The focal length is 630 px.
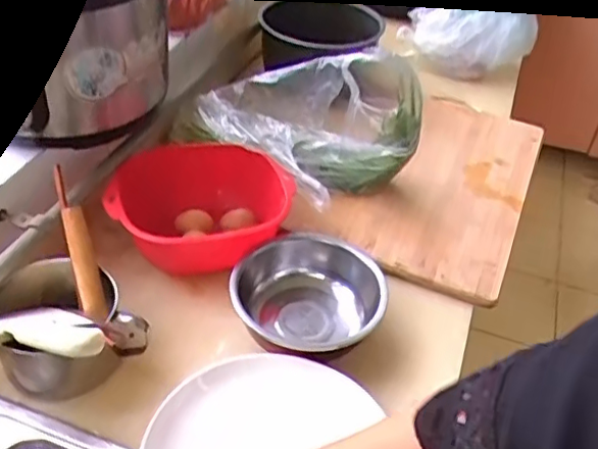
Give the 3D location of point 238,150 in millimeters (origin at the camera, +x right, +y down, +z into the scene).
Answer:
(-87, -105, 891)

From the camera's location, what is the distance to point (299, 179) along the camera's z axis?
2.820 feet

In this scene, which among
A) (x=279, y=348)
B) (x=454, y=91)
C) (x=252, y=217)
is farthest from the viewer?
(x=454, y=91)

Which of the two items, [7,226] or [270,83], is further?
[270,83]

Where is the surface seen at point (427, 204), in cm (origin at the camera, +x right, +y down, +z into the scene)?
(22.1, -3.4, 107.8)

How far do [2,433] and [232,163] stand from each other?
450 mm

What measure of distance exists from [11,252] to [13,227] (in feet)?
0.22

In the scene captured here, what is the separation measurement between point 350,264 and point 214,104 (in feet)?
1.23

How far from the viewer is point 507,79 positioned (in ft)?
4.41

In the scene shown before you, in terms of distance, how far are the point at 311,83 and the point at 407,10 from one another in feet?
1.64

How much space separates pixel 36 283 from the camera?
2.328ft

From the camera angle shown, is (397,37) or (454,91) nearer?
(397,37)

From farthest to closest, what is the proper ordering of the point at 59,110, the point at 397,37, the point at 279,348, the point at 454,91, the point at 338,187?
the point at 454,91, the point at 397,37, the point at 338,187, the point at 59,110, the point at 279,348

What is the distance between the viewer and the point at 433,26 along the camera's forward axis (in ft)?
4.15

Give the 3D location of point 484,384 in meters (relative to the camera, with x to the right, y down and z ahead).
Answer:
(0.100, 0.086, 0.338)

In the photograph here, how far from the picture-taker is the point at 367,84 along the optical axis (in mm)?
902

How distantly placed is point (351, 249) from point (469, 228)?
311 mm

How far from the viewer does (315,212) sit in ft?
2.96

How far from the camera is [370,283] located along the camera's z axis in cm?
77.2

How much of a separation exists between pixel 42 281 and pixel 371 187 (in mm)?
488

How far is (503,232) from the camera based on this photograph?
102.1 cm

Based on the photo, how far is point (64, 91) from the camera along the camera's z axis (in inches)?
29.34

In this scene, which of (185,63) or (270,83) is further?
(185,63)
